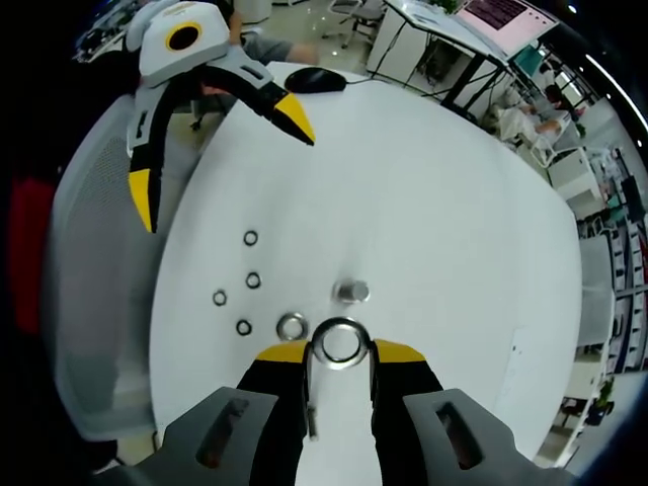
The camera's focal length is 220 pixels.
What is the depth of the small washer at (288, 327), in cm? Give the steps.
True size ≈ 3.4 cm
Endpoints: (276, 327), (308, 327)
Apparent size = 308 − 276 = 32 px
Distance from the camera = focal length × true size ÷ apparent size = 220 × 3.4 ÷ 32 = 23.4 cm
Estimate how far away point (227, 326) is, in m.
0.21
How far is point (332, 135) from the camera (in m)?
0.28
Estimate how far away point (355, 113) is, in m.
0.30
